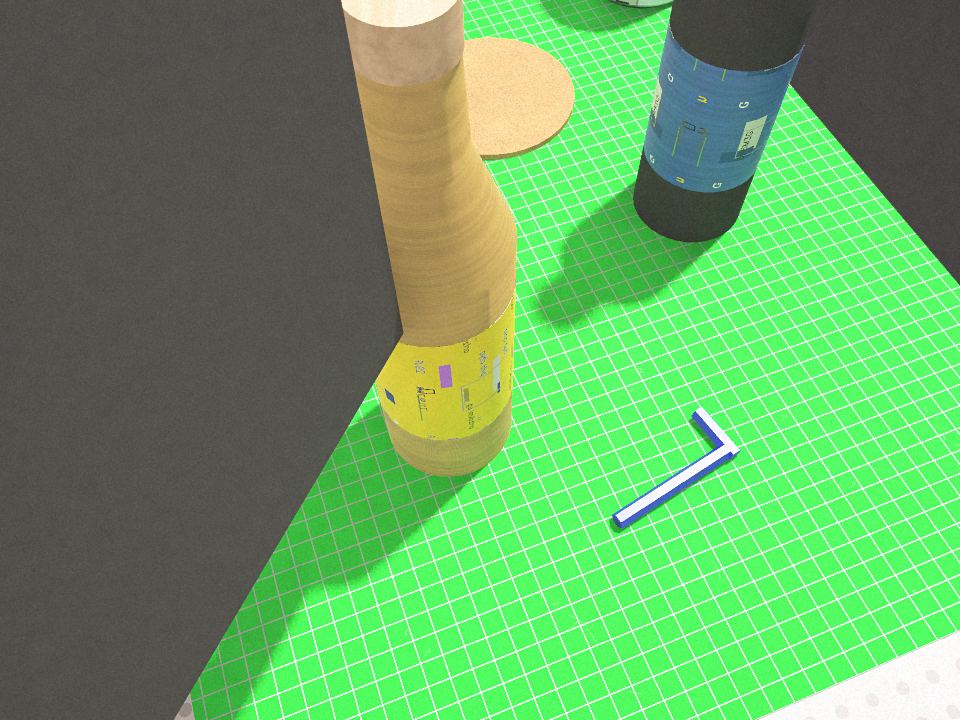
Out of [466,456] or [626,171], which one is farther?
[626,171]

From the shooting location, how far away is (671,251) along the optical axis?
1.451 ft

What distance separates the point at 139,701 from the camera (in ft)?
0.626

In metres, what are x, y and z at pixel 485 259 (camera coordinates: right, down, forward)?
(0.002, -0.032, 0.256)

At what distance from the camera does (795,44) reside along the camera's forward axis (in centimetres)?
34.2

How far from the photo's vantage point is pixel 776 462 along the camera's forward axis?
14.88 inches

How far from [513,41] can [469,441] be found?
30.1cm

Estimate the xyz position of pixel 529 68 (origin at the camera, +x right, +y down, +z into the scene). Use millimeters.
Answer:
(31, -184, 514)

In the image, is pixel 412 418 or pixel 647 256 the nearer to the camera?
pixel 412 418

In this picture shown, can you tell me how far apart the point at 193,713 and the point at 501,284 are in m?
0.217

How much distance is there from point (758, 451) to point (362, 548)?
7.42 inches

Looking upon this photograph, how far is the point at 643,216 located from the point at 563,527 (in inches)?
7.28

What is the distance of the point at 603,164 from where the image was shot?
1.562 feet

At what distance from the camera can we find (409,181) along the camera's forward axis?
0.229 m

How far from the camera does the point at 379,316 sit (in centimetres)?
24.6

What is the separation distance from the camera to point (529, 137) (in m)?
0.483

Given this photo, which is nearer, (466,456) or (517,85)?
(466,456)
